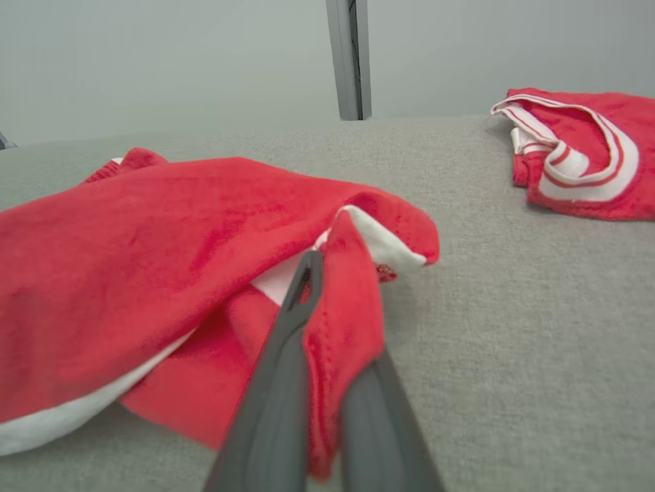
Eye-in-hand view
Query: Is the jersey at (631, 150) nearer the camera than pixel (583, 385), or is it the reverse?
A. the jersey at (631, 150) B. pixel (583, 385)
Result: B
Query: From where this photo was taken, how far away is pixel (114, 81)?
A. 70.1 centimetres B. 101.5 centimetres
Result: A
Query: How far away from the viewer does pixel (551, 321) sit?
A. 4.6 centimetres B. 15.1 centimetres C. 10.2 centimetres D. 6.8 centimetres
Result: B
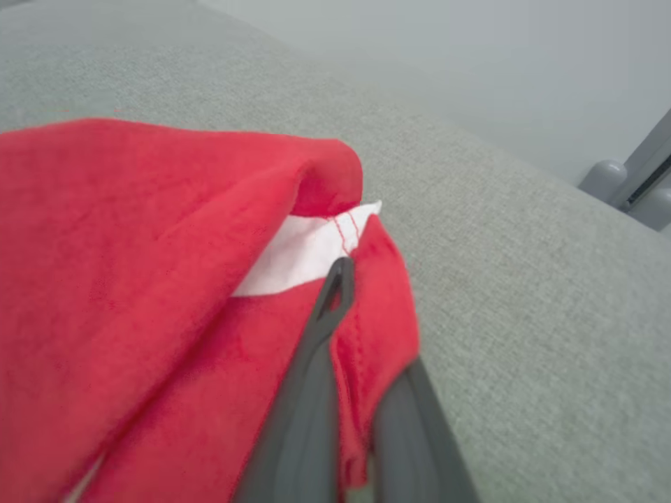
Query: Is pixel (470, 53) nearer the camera than pixel (525, 433), or is it the reverse?
A. pixel (525, 433) B. pixel (470, 53)
Result: A
Query: From where this photo was taken, how far away is pixel (73, 68)?
A. 78.7 centimetres B. 23.2 centimetres C. 144.9 centimetres D. 42.7 centimetres
Result: B
Query: How far away from the viewer does pixel (465, 218) sit?
A. 16.6 centimetres B. 9.4 centimetres
Result: A
